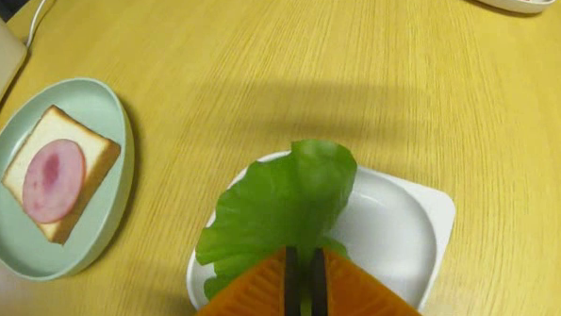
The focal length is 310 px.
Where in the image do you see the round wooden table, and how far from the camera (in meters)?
(358, 60), 0.250 meters

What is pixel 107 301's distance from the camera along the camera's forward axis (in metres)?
0.190

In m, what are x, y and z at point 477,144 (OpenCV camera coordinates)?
(0.146, -0.008, 0.197)

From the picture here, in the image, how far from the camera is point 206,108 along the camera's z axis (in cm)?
25.1

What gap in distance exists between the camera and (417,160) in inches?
7.94

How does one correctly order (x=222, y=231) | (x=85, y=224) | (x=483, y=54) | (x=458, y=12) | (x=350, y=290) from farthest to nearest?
(x=458, y=12)
(x=483, y=54)
(x=85, y=224)
(x=222, y=231)
(x=350, y=290)

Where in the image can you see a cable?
(41, 6)

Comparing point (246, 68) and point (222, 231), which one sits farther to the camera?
point (246, 68)

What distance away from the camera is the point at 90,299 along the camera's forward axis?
19.1 cm

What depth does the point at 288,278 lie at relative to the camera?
118mm

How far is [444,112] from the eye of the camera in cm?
21.4

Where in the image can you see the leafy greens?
(283, 206)

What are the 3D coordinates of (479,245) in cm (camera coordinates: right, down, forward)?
(12.8, 7.1, 16.7)

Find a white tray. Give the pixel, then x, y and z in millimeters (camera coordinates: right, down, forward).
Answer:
[400,229], at (74, 54, 181)

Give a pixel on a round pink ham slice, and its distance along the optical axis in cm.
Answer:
[52, 180], 20.2 cm

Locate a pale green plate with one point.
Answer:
(27, 248)

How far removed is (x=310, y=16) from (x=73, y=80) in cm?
25.2

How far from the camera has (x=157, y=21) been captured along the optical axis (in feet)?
1.072

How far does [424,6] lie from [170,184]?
32.5cm

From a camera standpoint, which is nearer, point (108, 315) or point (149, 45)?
point (108, 315)

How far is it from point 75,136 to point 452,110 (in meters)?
0.311

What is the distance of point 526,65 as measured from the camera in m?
0.218

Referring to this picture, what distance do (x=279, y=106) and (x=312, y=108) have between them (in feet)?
0.087
